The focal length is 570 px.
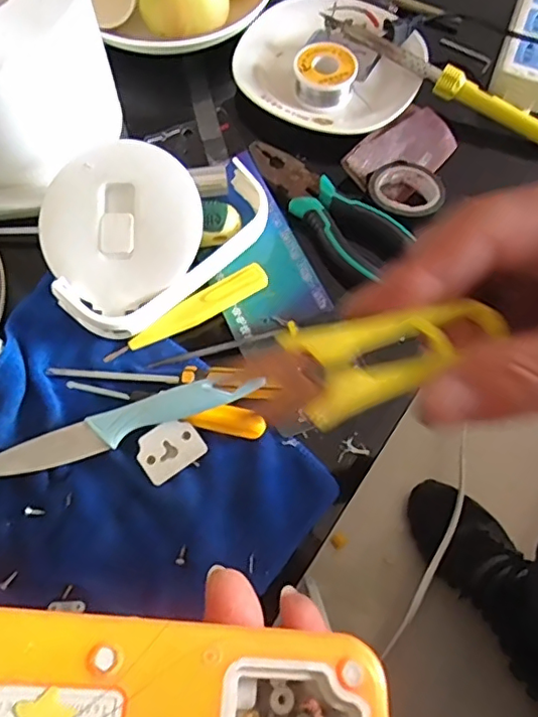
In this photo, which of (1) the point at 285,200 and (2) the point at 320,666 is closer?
(2) the point at 320,666

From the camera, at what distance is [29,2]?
14.33 inches

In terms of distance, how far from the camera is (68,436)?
1.179 feet

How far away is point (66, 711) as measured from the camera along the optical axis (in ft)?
0.39

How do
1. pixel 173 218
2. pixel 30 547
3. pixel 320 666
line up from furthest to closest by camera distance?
pixel 173 218 → pixel 30 547 → pixel 320 666

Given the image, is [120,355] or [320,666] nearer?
[320,666]

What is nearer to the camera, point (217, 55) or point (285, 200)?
point (285, 200)

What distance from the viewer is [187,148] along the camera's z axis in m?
0.47

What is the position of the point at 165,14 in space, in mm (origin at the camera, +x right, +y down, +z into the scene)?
(-87, -289, 476)

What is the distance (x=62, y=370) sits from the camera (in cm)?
38.9

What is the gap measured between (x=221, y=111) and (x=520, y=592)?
0.59m

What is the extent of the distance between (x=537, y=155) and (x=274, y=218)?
0.818 ft

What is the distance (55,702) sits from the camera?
0.389 feet

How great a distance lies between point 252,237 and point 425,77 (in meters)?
0.22

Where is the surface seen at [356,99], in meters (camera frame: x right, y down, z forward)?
(0.075, -0.225, 0.490)

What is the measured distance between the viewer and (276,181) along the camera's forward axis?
45.1 centimetres

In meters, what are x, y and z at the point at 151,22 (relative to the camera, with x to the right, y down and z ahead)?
(-0.100, -0.287, 0.484)

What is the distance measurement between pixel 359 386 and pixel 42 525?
0.886 feet

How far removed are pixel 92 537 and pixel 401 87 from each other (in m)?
0.44

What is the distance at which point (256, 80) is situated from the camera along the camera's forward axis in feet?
1.59

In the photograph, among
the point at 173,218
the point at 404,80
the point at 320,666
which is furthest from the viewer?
the point at 404,80

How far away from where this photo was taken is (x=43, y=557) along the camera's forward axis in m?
0.34

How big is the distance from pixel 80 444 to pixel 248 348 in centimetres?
13.0
